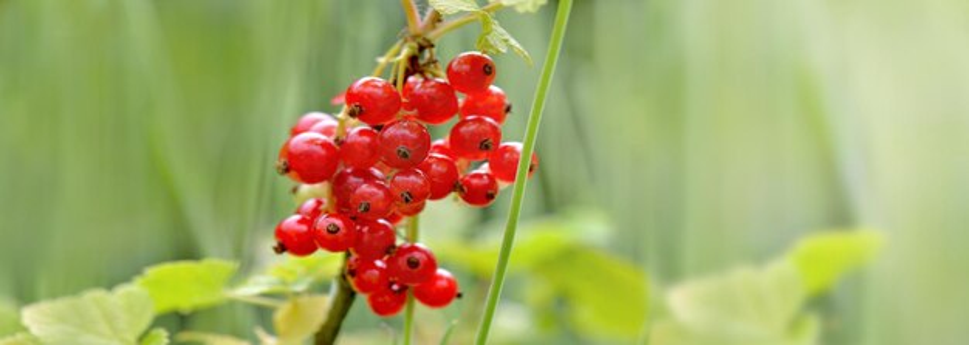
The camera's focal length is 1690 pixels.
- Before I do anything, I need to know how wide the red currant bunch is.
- About 41 millimeters
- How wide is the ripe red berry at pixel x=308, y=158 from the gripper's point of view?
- About 9 millimeters
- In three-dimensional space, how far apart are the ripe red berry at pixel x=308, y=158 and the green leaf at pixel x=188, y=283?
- About 51 millimeters
